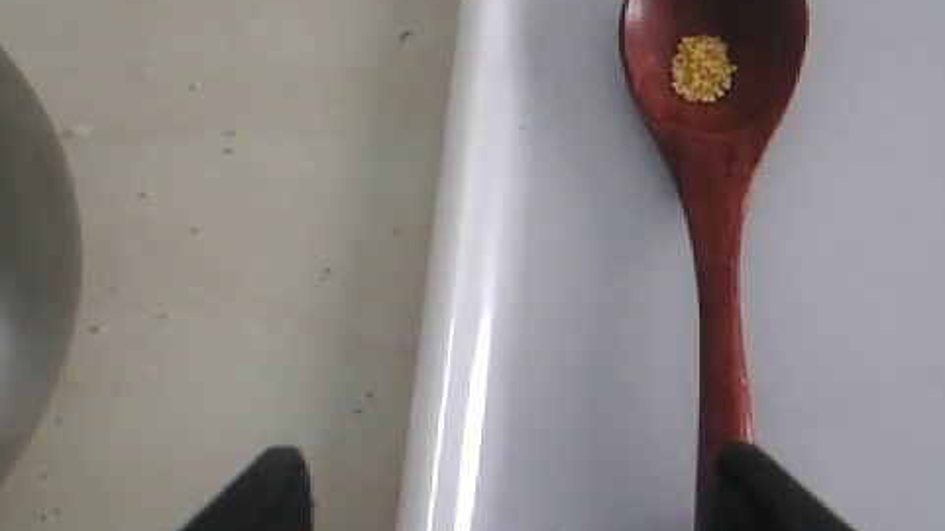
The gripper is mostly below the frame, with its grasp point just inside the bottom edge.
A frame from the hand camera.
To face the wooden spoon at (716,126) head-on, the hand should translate 4.7 centimetres right and 2.4 centimetres up.
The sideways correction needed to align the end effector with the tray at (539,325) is 0.7 centimetres right.
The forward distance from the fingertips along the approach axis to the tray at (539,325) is 9.9 centimetres.
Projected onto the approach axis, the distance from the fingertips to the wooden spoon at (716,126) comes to 11.2 centimetres.
